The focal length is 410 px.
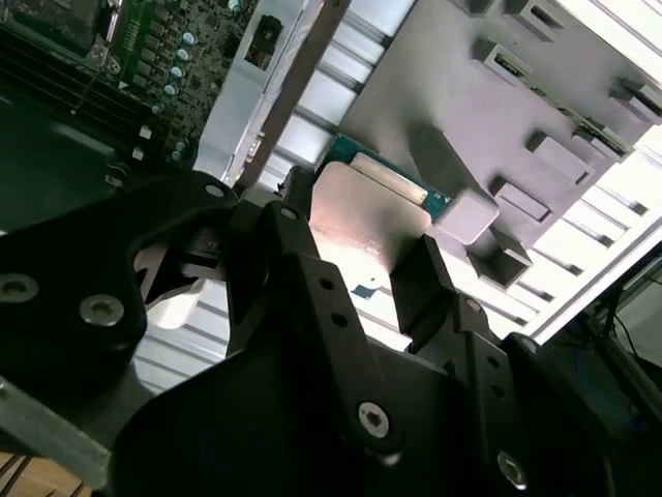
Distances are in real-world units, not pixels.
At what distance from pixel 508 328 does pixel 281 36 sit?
409mm

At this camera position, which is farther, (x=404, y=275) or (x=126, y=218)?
(x=404, y=275)

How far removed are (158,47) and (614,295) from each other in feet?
4.334

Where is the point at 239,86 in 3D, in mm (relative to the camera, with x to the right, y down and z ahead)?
(-38, -66, 171)

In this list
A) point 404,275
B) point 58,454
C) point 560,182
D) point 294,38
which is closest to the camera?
point 58,454

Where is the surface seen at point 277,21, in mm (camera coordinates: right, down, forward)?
(-20, -87, 159)

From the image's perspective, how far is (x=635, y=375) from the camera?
108.3cm

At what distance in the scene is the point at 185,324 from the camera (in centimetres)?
46.7

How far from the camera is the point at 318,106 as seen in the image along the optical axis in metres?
0.339

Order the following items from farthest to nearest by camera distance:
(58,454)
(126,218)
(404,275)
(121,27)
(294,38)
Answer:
1. (121,27)
2. (294,38)
3. (404,275)
4. (126,218)
5. (58,454)

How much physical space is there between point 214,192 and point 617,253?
1.416ft

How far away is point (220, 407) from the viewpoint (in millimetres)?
64

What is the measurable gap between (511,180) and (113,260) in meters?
0.354

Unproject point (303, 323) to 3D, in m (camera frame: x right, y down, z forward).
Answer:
(-0.005, 0.015, 0.079)

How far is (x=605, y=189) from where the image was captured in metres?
0.370

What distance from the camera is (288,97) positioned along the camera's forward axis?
0.319 meters

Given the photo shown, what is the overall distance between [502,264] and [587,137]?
12.9cm

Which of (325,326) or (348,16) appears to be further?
(348,16)

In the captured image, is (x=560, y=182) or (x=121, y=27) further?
(x=560, y=182)

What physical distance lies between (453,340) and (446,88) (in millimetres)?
272

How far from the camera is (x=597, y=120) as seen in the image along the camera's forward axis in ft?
1.090

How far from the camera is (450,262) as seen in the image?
414 mm

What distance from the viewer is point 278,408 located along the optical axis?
6.8cm
